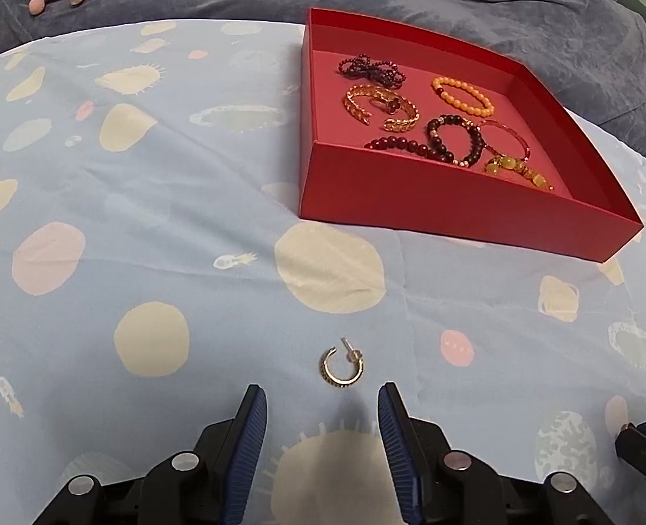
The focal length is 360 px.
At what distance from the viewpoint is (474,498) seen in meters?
0.06

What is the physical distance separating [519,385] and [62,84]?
1.370 feet

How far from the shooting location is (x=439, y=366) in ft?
0.50

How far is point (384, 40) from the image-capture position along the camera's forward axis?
1.019ft

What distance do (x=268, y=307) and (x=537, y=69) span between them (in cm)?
97.4

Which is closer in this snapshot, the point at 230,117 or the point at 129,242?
the point at 129,242

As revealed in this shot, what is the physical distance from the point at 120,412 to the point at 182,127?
0.593ft

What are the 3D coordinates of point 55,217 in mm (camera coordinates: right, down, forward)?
(-149, -30, 162)

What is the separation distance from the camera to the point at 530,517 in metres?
0.06

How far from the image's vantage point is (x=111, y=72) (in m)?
0.26

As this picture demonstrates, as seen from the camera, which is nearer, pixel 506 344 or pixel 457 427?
pixel 457 427

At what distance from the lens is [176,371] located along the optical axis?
131mm

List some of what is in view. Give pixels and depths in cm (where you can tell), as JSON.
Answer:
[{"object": "small gold hoop earring", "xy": [343, 370]}, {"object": "red tray", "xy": [444, 215], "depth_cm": 18.4}]

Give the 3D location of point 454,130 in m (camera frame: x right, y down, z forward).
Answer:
(0.109, -0.112, 0.275)

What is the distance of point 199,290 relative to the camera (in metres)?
0.15

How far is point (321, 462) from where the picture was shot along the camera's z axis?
12.1cm

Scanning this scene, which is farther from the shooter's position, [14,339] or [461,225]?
[461,225]

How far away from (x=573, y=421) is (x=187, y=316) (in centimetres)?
20.2
